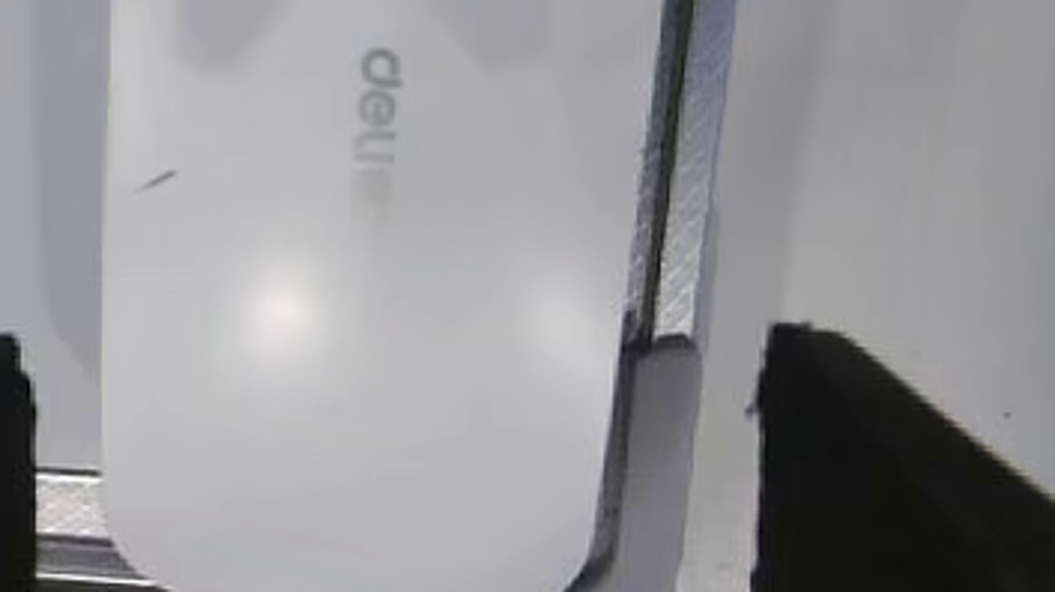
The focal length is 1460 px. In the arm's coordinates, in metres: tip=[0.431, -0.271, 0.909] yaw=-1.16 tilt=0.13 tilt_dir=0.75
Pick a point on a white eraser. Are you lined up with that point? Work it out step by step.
White eraser: pixel (387, 52)
Spot straight below the gripper: (397, 221)
Offset right in the picture ≈ -0.001 m
Offset up in the picture ≈ 0.020 m
Picture right, in the arm's axes = (cos(yaw), sin(yaw)) = (cos(-1.16), sin(-1.16)) = (0.399, -0.917)
Picture up, in the arm's axes = (-sin(yaw), cos(yaw)) = (0.917, 0.399)
Move = offset right * picture right + offset up * picture up = -0.001 * (0.399, -0.917) + 0.020 * (0.917, 0.399) = (0.018, 0.009) m
Goal = tip + move = (0.431, -0.271) + (0.018, 0.009) = (0.449, -0.262) m
Distance to move = sqrt(0.018^2 + 0.009^2) = 0.02012 m
Lined up (within 0.02 m)? 0.02012 >= 0.02, so no
